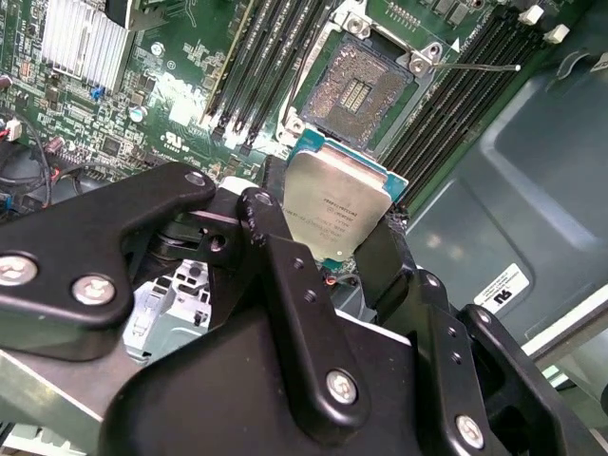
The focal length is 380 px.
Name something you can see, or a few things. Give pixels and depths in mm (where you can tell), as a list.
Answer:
- cpu [334,208]: 147 mm
- thin wire lever [475,66]

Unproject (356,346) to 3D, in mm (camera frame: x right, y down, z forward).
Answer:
(12, 26, 82)

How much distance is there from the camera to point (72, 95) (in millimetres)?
245

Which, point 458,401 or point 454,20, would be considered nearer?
point 458,401

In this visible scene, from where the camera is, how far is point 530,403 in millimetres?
89

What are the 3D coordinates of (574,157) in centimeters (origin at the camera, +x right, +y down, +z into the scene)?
(13.8, -3.5, 18.8)

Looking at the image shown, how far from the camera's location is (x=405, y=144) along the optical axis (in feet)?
0.853

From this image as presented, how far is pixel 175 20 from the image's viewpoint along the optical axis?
0.221 metres

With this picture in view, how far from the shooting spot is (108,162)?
272 mm

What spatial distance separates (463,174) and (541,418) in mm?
200

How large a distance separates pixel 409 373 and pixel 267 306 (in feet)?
0.116

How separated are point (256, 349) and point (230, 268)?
1.71 inches

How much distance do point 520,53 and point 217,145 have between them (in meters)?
0.203

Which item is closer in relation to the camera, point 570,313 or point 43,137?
point 570,313

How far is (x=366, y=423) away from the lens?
66 mm

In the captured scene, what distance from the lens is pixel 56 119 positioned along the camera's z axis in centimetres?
25.4

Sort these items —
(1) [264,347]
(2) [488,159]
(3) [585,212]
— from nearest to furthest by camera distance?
(1) [264,347] < (3) [585,212] < (2) [488,159]

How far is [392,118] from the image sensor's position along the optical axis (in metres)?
0.250
